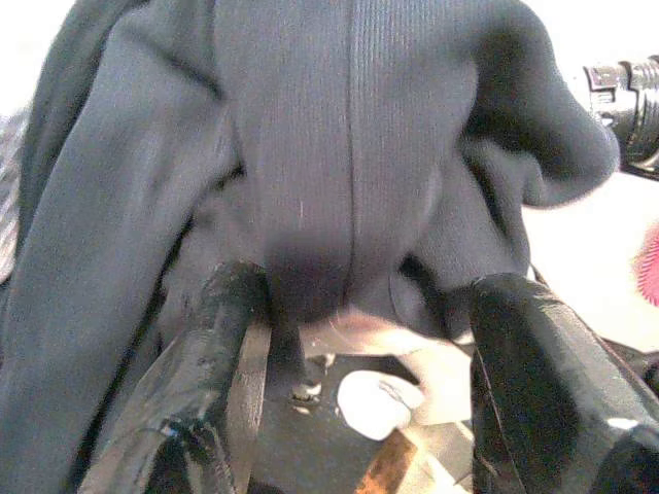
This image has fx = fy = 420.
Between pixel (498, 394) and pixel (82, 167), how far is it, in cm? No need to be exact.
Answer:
12 centimetres.
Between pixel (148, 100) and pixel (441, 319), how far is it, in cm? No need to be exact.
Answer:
10 centimetres.
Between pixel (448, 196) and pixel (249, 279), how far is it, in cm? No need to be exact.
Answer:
5 centimetres.
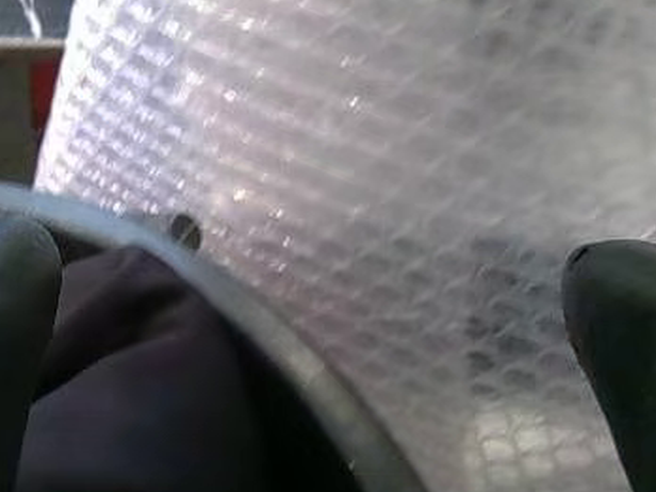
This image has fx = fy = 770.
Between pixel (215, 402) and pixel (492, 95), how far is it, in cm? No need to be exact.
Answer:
8 centimetres.
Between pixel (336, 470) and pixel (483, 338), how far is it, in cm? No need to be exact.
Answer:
5 centimetres.
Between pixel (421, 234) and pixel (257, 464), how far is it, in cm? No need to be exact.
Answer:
6 centimetres.
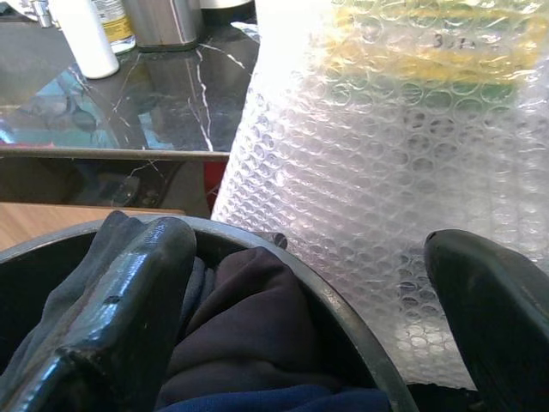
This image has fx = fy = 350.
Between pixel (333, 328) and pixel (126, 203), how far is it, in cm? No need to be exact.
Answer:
42 centimetres.
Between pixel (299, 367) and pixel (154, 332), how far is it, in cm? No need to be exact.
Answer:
9 centimetres.
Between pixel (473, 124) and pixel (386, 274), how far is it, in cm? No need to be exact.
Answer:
8 centimetres.
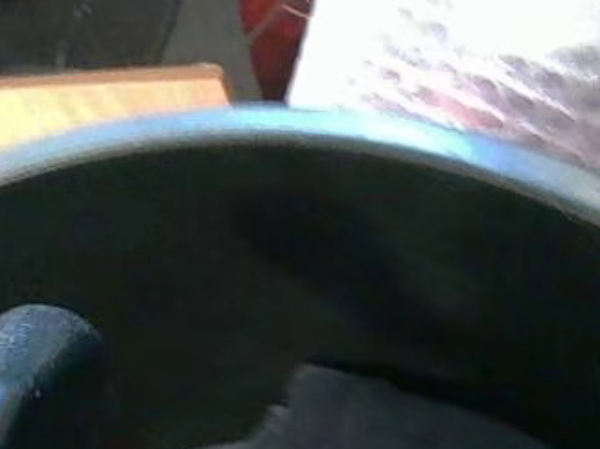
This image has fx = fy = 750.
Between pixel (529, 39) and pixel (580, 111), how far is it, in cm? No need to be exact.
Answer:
2 centimetres.
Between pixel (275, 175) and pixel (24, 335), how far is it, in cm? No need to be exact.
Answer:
8 centimetres.
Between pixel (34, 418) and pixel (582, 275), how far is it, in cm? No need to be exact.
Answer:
10 centimetres.
